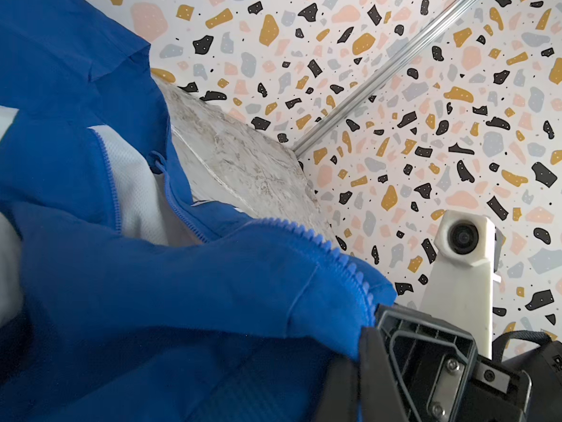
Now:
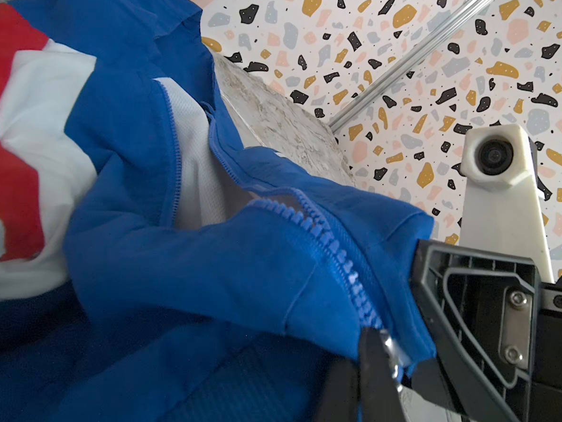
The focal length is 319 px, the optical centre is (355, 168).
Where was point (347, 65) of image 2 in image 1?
[309, 91]
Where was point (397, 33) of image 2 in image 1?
[357, 60]
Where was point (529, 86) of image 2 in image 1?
[484, 110]
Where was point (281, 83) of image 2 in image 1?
[241, 110]
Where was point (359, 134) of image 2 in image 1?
[323, 158]
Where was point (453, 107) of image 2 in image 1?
[414, 131]
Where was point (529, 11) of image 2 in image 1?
[481, 39]
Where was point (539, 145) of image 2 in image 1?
[495, 166]
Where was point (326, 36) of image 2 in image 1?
[286, 64]
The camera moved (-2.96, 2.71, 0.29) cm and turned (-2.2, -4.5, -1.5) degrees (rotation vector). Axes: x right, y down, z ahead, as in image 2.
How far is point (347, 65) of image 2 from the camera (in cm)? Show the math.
In image 1: (309, 91)
Lens distortion: small, but non-square pixels can throw off triangulation
Depth ≈ 82.1 cm
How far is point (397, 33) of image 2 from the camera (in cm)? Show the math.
In image 1: (357, 60)
Lens distortion: small, but non-square pixels can throw off triangulation
Depth ≈ 81.3 cm
